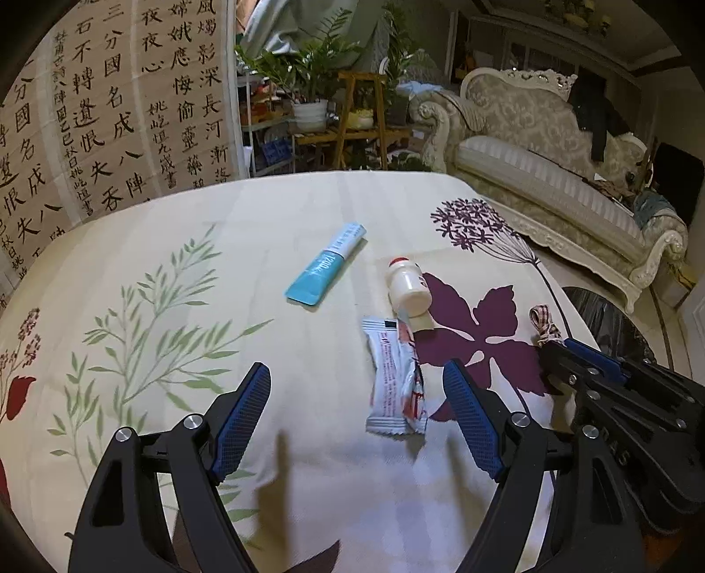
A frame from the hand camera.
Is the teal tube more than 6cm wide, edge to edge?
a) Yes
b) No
b
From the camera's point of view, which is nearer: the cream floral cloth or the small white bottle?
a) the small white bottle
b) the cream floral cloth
a
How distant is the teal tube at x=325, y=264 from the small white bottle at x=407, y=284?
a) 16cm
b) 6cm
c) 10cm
b
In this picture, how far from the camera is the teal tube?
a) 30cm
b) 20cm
b
